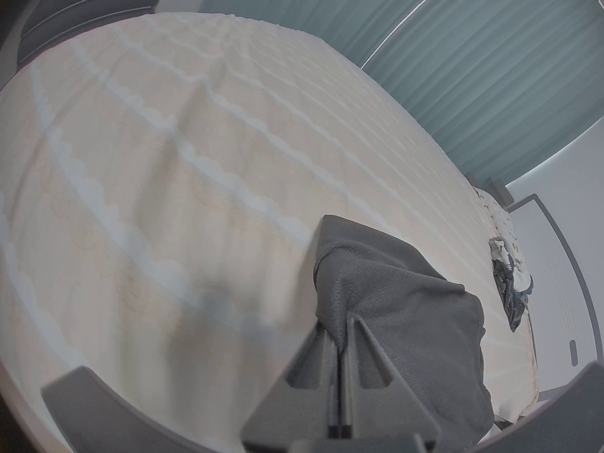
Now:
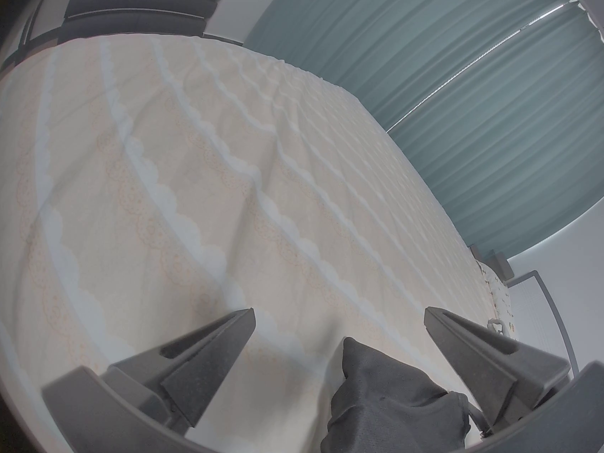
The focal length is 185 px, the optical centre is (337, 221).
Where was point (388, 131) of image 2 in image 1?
[362, 66]
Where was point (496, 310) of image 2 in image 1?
[497, 231]
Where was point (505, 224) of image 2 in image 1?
[499, 150]
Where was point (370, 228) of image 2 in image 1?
[328, 122]
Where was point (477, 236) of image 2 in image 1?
[471, 164]
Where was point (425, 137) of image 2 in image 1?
[402, 68]
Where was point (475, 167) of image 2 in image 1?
[460, 92]
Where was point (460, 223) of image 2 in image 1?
[452, 152]
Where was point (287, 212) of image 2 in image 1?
[234, 101]
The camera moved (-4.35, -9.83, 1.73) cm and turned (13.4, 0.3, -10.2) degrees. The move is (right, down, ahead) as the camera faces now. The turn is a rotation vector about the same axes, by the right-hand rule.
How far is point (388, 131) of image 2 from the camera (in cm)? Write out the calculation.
In image 1: (362, 66)
Lens distortion: too large to triangulate
Estimated depth ~ 133.9 cm
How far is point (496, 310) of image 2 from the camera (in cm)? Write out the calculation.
In image 1: (497, 231)
Lens distortion: too large to triangulate
Estimated depth ~ 87.0 cm
